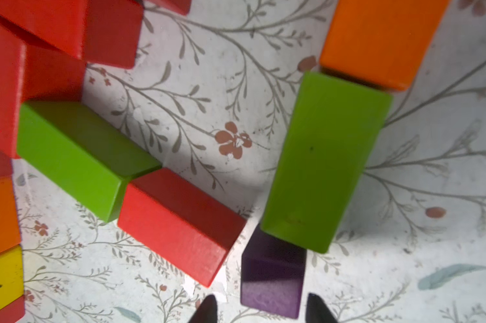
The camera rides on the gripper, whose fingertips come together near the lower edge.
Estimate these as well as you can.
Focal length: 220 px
Prompt: For alignment with the green brick located at (340, 110), would you move the gripper left or right?
(A) right
(B) left
Response: (A) right

Prompt: 3 cm forward along the gripper axis — would that still leave it short of the green brick located at (340, 110)?
(A) No
(B) Yes
Response: (A) No

Prompt: distance gripper fingertips→the purple cube?
Response: 2.0 cm

Prompt: For pointing straight at the green brick located at (340, 110), is the needed shift up or down in the camera frame?
(A) up
(B) down
Response: (A) up

